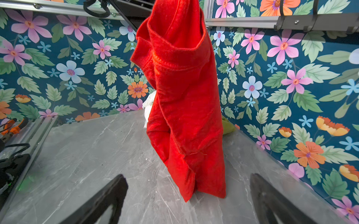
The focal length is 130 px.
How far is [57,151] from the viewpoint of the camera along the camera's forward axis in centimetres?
41.8

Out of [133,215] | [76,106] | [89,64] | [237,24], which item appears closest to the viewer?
[133,215]

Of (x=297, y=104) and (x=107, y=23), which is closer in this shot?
(x=297, y=104)

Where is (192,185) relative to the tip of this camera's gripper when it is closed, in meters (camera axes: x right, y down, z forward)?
(0.012, 0.110, 0.182)

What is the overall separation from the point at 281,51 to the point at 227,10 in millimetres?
298

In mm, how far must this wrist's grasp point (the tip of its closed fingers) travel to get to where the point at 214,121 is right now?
120

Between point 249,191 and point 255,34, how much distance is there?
0.50 m

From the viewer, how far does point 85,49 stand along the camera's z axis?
0.52 metres

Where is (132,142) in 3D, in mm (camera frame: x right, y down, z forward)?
(-208, 122, 470)

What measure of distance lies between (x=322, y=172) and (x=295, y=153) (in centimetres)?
7.1

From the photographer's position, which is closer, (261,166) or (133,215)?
(133,215)

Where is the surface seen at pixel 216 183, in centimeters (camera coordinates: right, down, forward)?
(6.6, 16.7, 29.4)

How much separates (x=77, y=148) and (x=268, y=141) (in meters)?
0.70

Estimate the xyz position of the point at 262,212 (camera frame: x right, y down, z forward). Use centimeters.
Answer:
(4.6, 6.1, 7.8)

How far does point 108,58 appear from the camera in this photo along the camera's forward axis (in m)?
0.56

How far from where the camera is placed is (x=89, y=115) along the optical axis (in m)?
0.63

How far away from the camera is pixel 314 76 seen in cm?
34.7

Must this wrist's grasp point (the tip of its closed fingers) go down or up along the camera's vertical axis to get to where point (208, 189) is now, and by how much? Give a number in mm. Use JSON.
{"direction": "down", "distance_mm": 134}

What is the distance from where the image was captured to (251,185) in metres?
0.09

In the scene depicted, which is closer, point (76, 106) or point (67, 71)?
point (67, 71)

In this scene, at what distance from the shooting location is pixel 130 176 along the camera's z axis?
0.36 metres

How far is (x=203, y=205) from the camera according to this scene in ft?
1.04

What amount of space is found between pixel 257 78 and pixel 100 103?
0.73 metres

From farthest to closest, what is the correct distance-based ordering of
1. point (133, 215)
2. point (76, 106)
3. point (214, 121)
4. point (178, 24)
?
point (76, 106), point (133, 215), point (214, 121), point (178, 24)

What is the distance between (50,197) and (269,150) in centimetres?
68.2

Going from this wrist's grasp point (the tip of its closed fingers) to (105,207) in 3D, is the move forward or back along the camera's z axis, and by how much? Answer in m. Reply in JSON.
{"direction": "back", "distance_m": 0.018}

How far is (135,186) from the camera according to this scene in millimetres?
341
